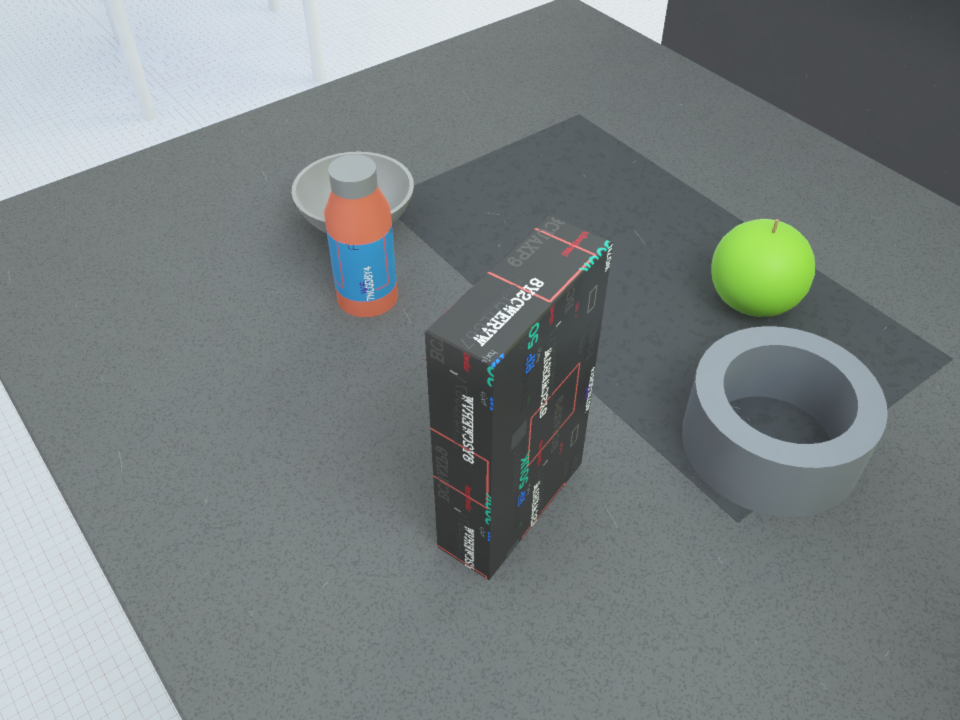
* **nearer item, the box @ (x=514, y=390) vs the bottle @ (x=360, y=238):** box
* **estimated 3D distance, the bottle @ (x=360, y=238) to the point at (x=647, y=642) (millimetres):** 300
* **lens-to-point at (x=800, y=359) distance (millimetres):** 547
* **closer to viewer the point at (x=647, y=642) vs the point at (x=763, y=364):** point at (x=647, y=642)
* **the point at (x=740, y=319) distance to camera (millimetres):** 627
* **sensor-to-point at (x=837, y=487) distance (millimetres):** 501
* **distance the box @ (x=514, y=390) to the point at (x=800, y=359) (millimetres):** 238
